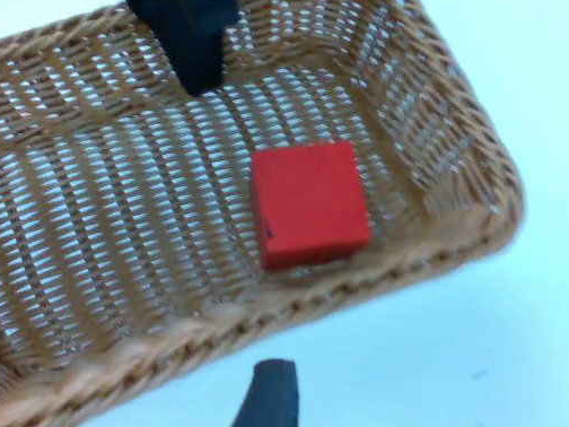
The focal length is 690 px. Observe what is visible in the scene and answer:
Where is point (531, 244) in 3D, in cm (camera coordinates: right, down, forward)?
(18.9, 2.4, 53.9)

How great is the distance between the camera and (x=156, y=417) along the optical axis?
45.1 cm

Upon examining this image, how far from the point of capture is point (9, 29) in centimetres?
56.7

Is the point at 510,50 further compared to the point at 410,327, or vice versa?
the point at 510,50

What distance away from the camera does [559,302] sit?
20.51 inches

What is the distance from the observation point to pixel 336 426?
463mm

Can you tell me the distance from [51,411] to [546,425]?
34.6 centimetres

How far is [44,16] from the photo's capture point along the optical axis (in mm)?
577

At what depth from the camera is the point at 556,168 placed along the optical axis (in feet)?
1.870

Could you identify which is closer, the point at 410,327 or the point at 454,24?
the point at 410,327

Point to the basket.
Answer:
(440, 234)

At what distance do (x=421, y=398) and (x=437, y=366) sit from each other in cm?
2.6

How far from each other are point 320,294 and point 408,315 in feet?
0.684

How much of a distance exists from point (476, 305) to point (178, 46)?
0.295 metres

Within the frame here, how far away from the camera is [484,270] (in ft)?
1.722

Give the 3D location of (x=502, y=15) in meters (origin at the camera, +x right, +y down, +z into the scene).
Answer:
(0.195, -0.177, 0.631)

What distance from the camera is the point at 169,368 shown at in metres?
0.293

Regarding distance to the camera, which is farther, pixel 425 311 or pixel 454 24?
pixel 454 24

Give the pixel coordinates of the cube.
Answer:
(309,206)
